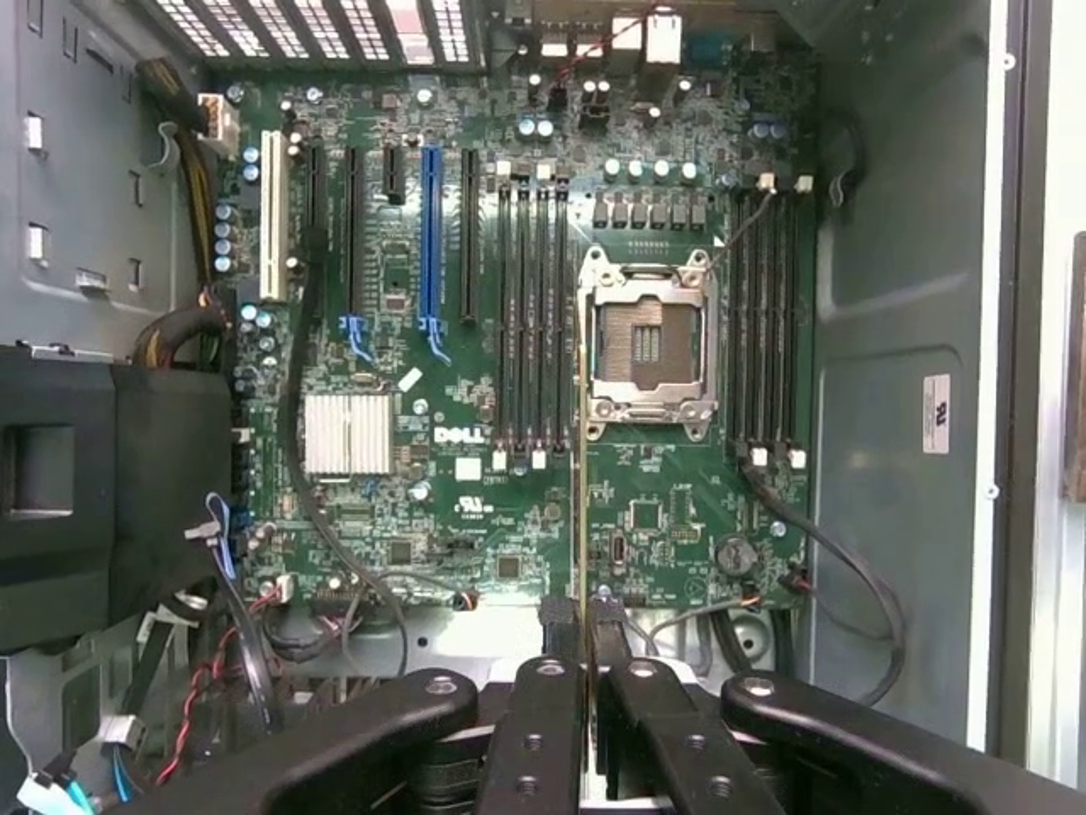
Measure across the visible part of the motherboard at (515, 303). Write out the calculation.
Real size ~ 29.3 cm
Edges: (515, 61), (515, 603)
Apparent size = 603 - 61 = 542 px
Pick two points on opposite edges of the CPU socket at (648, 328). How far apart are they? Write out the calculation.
Real size ~ 8.5 cm
Edges: (648, 264), (648, 421)
Apparent size = 421 - 264 = 157 px
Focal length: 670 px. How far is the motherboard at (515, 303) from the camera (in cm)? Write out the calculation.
Depth = focal length * real size / apparent size = 670 * 29.3 / 542 = 36.2 cm
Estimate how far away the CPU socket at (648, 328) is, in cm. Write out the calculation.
Depth = focal length * real size / apparent size = 670 * 8.5 / 157 = 36.3 cm
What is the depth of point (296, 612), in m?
0.365
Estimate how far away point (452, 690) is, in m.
0.100
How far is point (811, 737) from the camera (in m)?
0.091
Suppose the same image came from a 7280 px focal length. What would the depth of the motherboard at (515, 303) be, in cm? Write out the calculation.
Depth = focal length * real size / apparent size = 7280 * 29.3 / 542 = 393.5 cm
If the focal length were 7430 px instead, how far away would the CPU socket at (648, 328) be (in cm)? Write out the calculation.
Depth = focal length * real size / apparent size = 7430 * 8.5 / 157 = 402.3 cm
